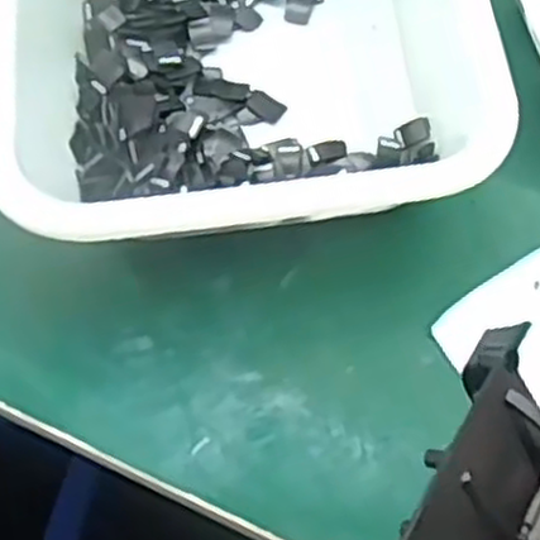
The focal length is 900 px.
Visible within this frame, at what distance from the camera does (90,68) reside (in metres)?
0.387

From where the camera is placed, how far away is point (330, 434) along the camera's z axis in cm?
33.0

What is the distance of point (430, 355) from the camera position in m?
0.338

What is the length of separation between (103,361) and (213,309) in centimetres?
4.3

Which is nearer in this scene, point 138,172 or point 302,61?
point 138,172

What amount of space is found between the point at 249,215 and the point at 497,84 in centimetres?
10.2

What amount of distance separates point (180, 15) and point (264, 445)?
0.189m

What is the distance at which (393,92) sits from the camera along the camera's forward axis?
1.256 ft

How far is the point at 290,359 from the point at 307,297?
0.024 metres

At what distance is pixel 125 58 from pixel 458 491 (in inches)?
10.47

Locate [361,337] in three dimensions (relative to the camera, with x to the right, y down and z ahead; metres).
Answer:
(0.035, 0.025, 0.343)

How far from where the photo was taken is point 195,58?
0.392 meters

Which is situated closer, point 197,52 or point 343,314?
point 343,314

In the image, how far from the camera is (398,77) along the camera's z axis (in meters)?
0.386

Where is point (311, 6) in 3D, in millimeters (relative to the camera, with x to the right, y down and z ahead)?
(19, -121, 406)

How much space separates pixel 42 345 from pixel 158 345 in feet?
0.137

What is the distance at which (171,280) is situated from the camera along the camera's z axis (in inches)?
13.94

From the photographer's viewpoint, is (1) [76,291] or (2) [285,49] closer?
(1) [76,291]

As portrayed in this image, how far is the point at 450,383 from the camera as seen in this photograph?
0.332 metres

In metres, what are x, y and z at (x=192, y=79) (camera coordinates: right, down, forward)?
(-0.033, -0.082, 0.387)

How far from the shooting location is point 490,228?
362 mm
